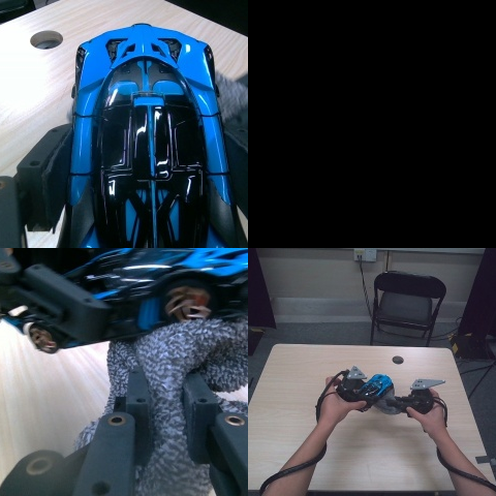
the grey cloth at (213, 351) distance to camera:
9 centimeters
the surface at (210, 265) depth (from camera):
9 centimeters
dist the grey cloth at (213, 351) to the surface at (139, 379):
3 centimeters
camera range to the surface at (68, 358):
32 centimeters
